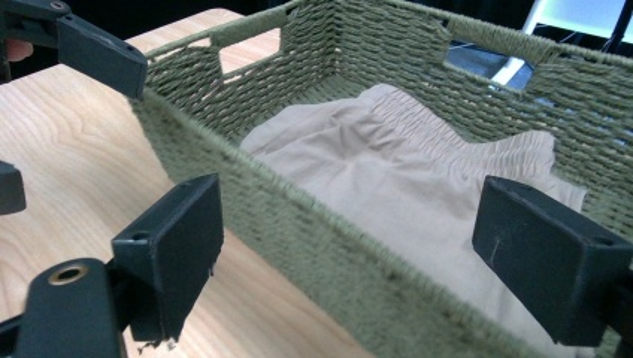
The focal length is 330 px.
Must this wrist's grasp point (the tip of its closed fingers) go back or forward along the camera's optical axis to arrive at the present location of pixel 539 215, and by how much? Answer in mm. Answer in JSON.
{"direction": "back", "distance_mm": 42}

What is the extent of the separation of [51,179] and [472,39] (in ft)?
1.419

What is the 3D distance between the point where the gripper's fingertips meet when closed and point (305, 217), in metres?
0.045

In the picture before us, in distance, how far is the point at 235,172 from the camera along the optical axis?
7.25 inches

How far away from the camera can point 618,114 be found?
0.254 meters

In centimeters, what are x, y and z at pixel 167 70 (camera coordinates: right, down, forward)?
(-12.4, -9.0, 27.0)

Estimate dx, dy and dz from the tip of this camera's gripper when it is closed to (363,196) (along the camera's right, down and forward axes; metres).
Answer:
(0.031, 0.008, 0.161)

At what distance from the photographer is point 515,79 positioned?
1.562 meters

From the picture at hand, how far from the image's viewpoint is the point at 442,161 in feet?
0.921

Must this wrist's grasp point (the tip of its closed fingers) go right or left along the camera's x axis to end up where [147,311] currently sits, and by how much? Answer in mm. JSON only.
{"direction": "left", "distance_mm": 41}

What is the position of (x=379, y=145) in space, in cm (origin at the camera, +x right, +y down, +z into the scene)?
(5.8, -3.0, 29.6)

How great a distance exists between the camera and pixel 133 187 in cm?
31.7

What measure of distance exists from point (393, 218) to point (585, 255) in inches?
8.04

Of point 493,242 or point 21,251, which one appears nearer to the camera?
point 493,242

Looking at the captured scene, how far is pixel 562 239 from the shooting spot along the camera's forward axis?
2.57 inches

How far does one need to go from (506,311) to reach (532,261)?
18.2cm

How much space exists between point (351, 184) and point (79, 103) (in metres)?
0.379

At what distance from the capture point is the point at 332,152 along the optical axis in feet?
0.979

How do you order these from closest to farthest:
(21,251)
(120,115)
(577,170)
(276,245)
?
(276,245), (21,251), (577,170), (120,115)

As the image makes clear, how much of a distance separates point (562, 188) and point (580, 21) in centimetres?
164.1

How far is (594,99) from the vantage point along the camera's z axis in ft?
0.851

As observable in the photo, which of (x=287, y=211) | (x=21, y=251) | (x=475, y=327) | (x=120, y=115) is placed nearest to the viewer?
(x=475, y=327)

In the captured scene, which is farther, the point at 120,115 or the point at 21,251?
the point at 120,115

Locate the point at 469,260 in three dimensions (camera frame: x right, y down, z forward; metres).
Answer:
(0.116, 0.062, 0.244)

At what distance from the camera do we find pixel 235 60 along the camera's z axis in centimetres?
49.4

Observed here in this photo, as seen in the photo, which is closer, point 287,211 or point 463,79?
point 287,211

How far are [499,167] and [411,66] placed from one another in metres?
0.157
